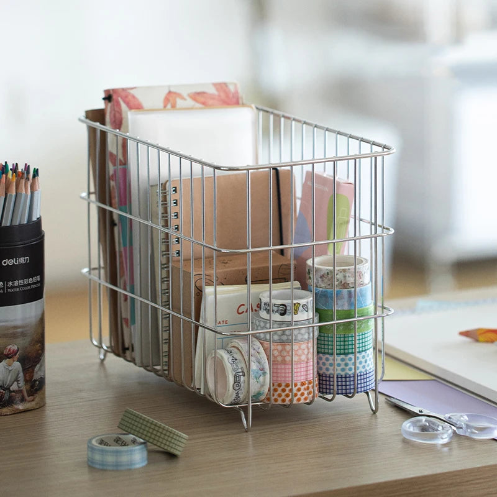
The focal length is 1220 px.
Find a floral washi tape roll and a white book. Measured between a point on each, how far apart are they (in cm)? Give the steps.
Floral washi tape roll: at (255, 366), depth ≈ 82.3 cm
White book: at (158, 168), depth ≈ 87.8 cm
Offset in the image plane ≈ 15.4 cm
Depth offset = 87.8 - 82.3 = 5.5 cm
Distance = √(offset in the image plane² + depth offset²) = √(15.4² + 5.5²) = 16.4 cm
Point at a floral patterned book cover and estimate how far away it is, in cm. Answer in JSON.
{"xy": [121, 166], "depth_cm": 92.6}
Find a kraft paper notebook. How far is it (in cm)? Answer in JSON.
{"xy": [225, 225], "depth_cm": 90.2}
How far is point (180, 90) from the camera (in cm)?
97.7
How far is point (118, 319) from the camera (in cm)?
96.5
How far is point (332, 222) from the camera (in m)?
0.88
